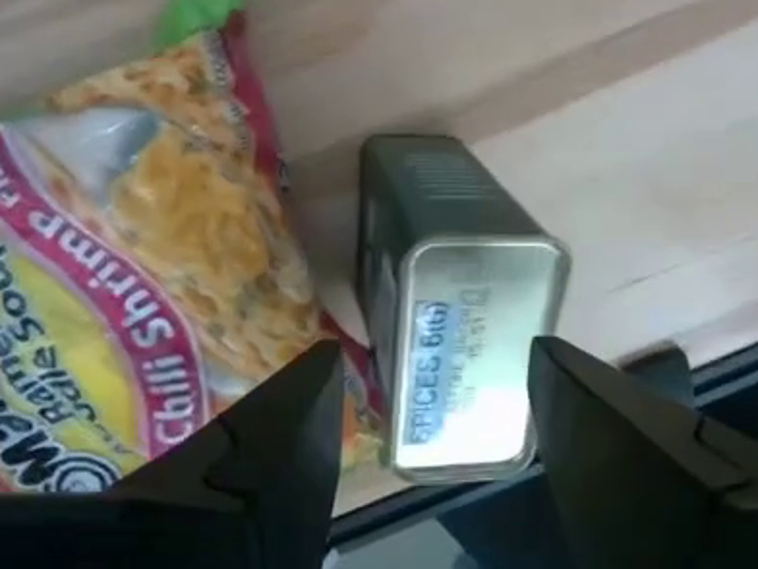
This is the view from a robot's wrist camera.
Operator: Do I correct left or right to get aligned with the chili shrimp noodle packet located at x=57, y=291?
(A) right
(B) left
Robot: B
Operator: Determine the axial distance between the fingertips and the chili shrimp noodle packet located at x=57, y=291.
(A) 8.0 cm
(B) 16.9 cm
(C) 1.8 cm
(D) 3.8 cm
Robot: D
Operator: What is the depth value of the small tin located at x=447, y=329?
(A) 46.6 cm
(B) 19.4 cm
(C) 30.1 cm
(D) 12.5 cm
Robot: D
